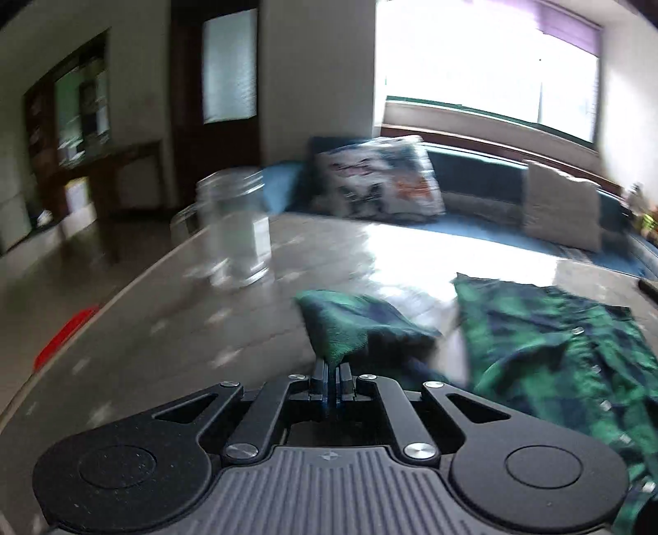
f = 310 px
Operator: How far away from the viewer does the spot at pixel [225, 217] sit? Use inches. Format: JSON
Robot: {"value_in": 14.4}
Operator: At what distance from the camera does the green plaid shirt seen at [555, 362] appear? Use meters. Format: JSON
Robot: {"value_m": 0.276}
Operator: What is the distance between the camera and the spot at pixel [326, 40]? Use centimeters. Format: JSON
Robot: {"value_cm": 150.8}
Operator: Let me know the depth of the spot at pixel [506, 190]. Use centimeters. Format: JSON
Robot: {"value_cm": 162.6}
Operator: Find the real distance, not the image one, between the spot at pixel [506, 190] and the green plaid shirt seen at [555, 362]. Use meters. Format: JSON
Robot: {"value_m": 1.732}
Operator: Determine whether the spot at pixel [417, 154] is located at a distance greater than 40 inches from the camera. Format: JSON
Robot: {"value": true}
